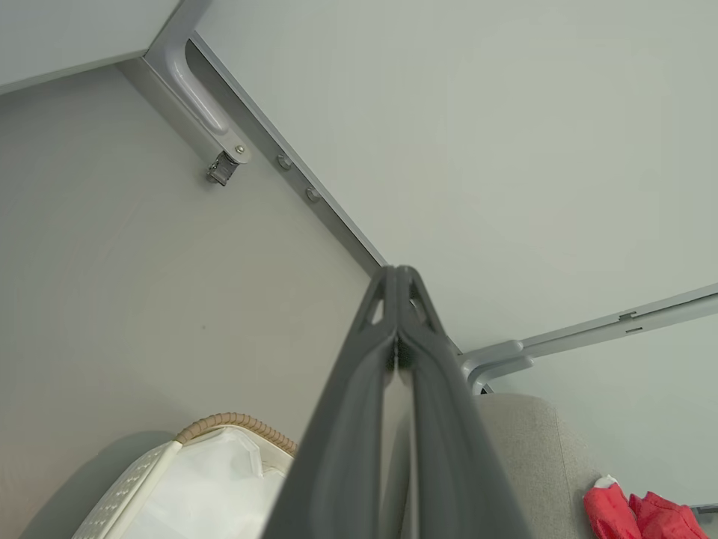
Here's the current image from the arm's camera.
Please tell me the depth of point (274, 111) as seen from the camera. (in inches) 26.9
What depth would a depth sensor at the camera report for point (93, 309)? (in inches) 17.9
What's the distance to point (132, 323) from the camera position? (in inches) 18.9
Determine whether point (13, 289) or point (712, 100) is closer to the camera. point (13, 289)
How far does point (279, 465) lie from the point of view of this shot? (in inches) 16.7
What depth would a depth sensor at the camera report for point (470, 337)? (in inches) 36.5
